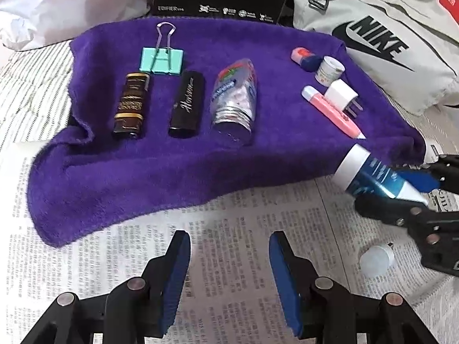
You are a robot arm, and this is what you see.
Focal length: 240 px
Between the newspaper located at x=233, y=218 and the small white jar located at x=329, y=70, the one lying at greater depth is the small white jar.
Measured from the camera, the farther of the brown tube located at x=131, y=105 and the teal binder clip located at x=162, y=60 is the teal binder clip.
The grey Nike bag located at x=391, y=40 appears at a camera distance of twenty-seven centimetres.
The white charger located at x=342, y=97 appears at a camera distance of twenty-four centimetres.
